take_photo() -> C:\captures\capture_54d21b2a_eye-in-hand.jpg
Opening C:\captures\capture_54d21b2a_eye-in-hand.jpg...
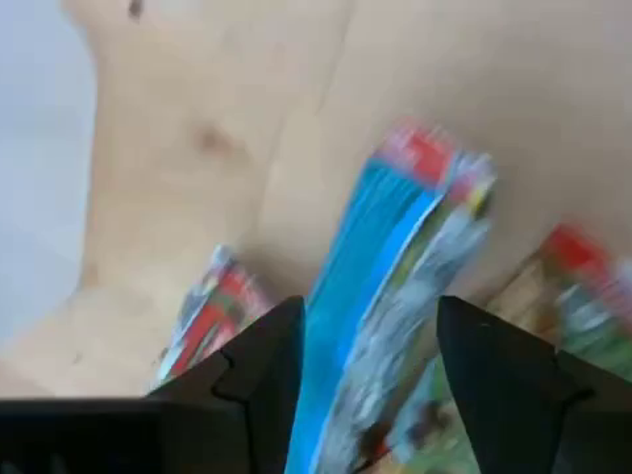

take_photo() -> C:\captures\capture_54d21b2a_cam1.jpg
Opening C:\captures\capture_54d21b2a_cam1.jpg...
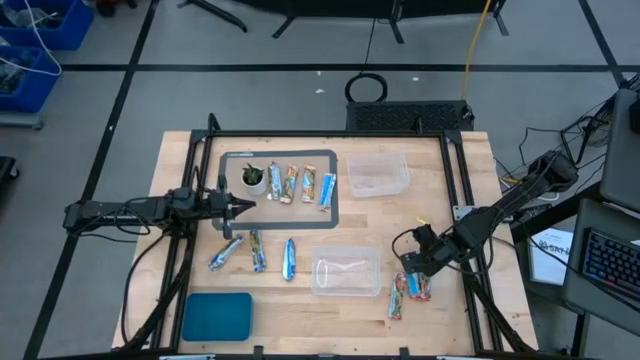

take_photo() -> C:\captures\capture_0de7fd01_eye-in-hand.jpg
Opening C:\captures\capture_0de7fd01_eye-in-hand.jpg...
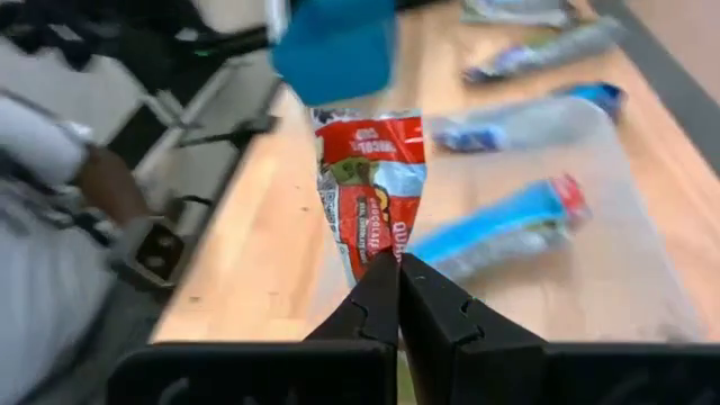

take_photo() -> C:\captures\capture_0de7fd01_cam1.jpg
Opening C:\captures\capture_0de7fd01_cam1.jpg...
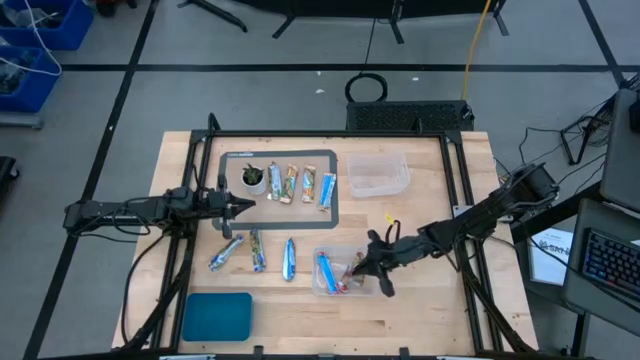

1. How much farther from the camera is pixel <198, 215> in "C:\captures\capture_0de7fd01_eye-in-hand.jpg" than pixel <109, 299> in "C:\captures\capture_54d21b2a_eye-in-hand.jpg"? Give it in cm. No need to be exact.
15 cm
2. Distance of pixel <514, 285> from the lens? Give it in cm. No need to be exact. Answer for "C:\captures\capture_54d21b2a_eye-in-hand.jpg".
12 cm
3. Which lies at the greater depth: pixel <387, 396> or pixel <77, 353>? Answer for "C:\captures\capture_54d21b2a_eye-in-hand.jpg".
Pixel <77, 353>
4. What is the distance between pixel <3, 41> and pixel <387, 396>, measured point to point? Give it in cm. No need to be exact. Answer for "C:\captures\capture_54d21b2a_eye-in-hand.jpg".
19 cm
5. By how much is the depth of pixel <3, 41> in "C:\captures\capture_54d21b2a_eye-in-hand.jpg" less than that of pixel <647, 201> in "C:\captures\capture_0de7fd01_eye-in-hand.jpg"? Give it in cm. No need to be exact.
5 cm
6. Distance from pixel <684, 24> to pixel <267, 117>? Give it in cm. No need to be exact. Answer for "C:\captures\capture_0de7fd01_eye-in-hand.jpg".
40 cm
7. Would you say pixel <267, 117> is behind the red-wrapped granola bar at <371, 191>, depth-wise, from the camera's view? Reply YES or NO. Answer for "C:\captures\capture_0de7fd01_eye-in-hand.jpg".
YES
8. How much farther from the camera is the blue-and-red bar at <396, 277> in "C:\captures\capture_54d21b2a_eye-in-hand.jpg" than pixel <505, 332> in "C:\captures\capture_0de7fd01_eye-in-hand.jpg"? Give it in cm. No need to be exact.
5 cm
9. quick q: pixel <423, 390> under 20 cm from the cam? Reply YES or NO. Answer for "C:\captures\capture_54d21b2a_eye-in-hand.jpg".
YES
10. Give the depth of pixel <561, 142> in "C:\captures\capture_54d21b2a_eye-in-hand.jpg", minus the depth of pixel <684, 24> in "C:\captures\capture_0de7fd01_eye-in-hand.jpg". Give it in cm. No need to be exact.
-20 cm
